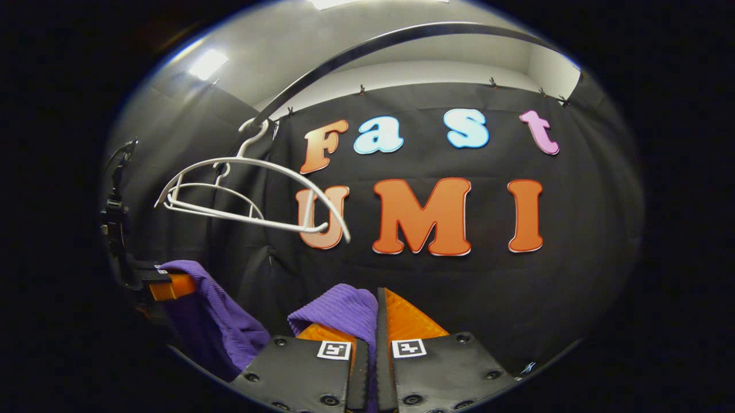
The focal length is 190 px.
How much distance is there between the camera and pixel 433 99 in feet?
2.41

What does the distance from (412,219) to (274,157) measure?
0.98 meters

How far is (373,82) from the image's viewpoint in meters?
1.38

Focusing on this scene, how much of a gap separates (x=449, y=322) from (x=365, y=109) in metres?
1.22

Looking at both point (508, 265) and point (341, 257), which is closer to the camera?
point (508, 265)

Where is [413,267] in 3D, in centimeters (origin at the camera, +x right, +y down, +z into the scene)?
(17.2, 24.7, 66.8)

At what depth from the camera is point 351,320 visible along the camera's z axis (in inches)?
3.24

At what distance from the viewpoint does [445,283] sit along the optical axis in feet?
1.99

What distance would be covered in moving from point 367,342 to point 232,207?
1103 millimetres

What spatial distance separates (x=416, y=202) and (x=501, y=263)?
439mm

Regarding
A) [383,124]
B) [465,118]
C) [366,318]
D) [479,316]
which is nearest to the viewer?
[366,318]

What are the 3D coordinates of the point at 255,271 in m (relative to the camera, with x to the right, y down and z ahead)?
(-0.655, 0.392, 0.861)

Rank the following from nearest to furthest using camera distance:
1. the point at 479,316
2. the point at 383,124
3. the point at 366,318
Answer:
1. the point at 366,318
2. the point at 479,316
3. the point at 383,124

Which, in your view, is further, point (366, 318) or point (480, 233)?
point (480, 233)

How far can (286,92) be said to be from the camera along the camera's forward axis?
0.17m

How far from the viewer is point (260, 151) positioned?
3.439 ft

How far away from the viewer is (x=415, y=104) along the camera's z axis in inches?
30.11

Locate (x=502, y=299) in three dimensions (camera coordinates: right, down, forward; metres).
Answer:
(0.516, 0.392, 0.499)

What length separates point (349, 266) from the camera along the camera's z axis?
0.77m

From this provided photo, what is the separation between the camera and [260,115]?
223 millimetres

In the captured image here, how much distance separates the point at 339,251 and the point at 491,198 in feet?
2.25

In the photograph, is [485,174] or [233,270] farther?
[233,270]

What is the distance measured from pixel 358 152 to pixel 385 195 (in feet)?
0.93
